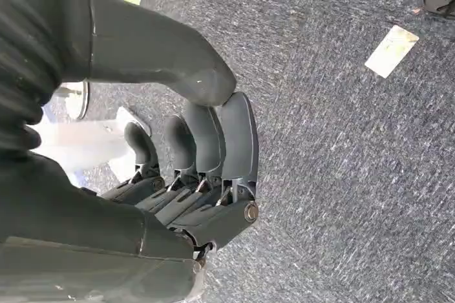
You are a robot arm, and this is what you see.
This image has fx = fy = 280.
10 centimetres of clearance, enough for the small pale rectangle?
yes
